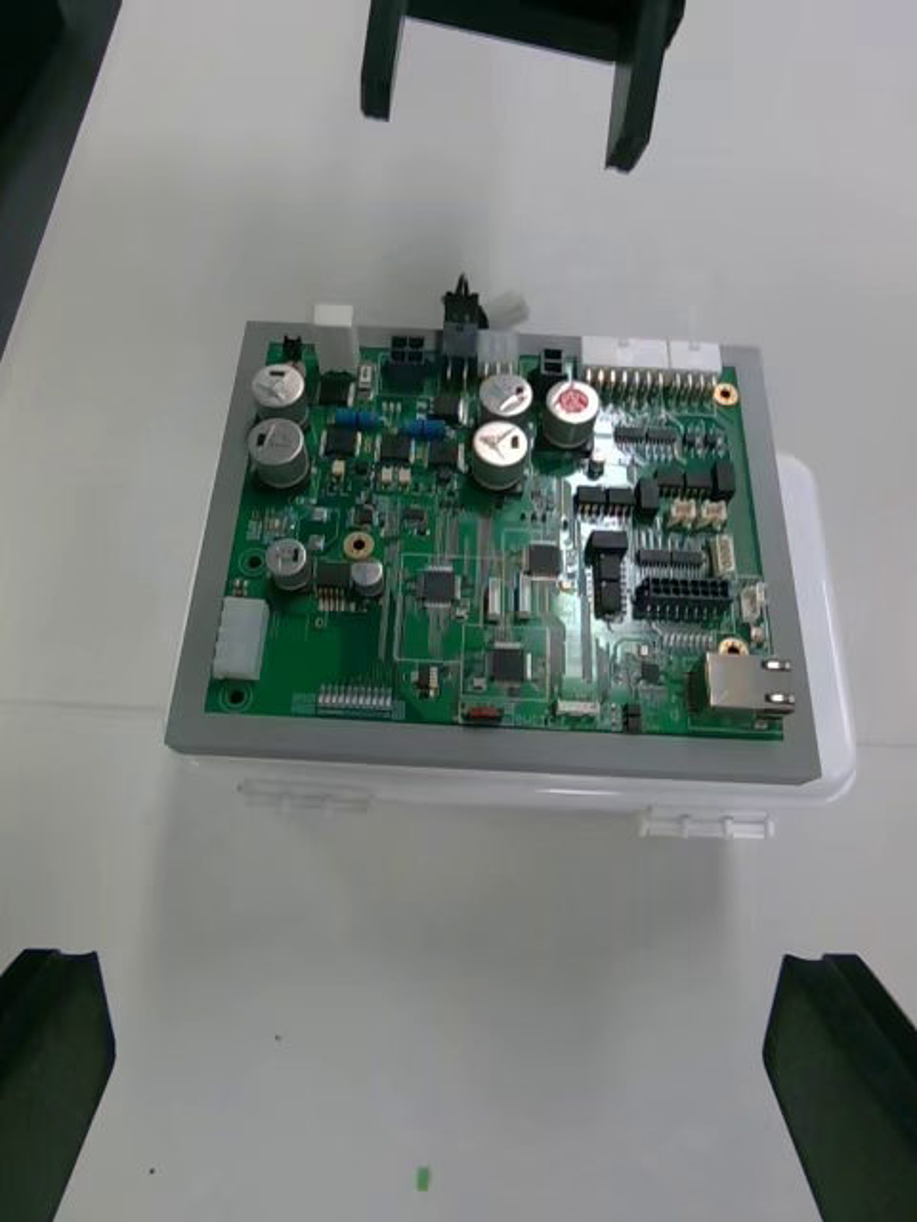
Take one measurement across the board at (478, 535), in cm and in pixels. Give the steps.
Real size: about 17.0 cm
Edge pixels: (237, 524), (758, 548)
Size in the image = sqrt((758 - 237)^2 + (548 - 524)^2) = 522 px
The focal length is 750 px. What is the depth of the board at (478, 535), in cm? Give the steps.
Depth = focal length * real size / size in the image = 750 * 17.0 / 522 = 24.4 cm
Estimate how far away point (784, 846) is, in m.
0.364
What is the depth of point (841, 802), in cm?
37.2
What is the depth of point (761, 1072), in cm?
32.7
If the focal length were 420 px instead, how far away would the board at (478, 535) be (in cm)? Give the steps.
Depth = focal length * real size / size in the image = 420 * 17.0 / 522 = 13.7 cm
